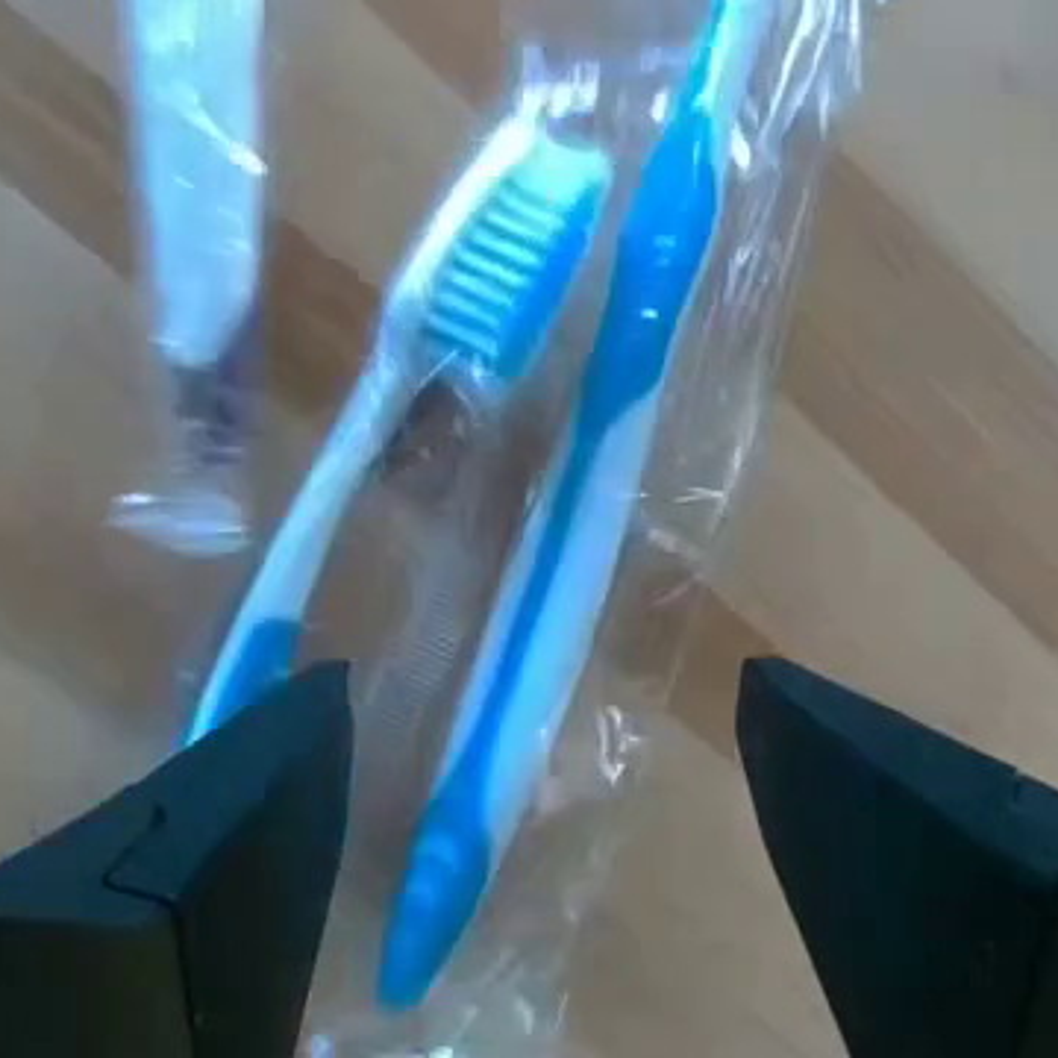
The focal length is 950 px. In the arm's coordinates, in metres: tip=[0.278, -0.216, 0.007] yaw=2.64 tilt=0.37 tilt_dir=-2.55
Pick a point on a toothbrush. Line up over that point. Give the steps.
Toothbrush: at (542, 630)
Where the gripper would land: (563, 690)
Offset right in the image ≈ -0.004 m
Offset up in the image ≈ 0.008 m
Image right, in the arm's axes = (cos(yaw), sin(yaw)) = (cos(2.64), sin(2.64)) = (-0.877, 0.481)
Image up, in the arm's axes = (-sin(yaw), cos(yaw)) = (-0.481, -0.877)
Move = offset right × image right + offset up × image up = -0.004 × (-0.877, 0.481) + 0.008 × (-0.481, -0.877) = (0.000, -0.009) m
Target = tip + move = (0.278, -0.216) + (0.000, -0.009) = (0.278, -0.225) m
Length of the move = √(0.000² + (-0.009)²) = 0.009 m
Lined up before moving (within 0.02 m)? 0.009 < 0.02, so yes
